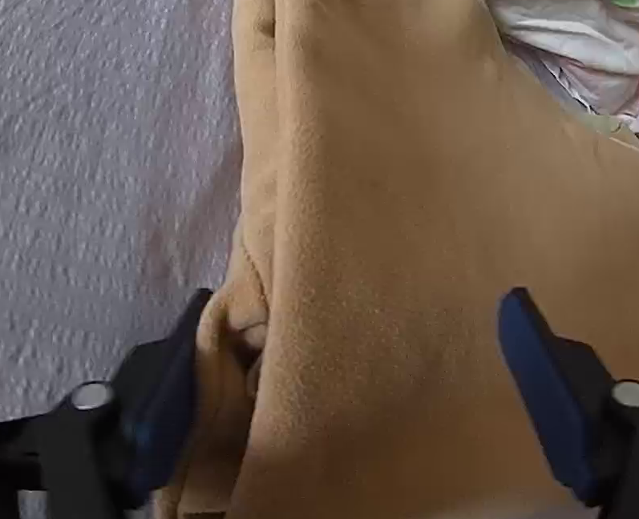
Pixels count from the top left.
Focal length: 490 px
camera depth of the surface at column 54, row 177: 11.0 centimeters
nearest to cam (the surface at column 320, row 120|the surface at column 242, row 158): the surface at column 320, row 120
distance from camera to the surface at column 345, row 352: 10.9 centimeters
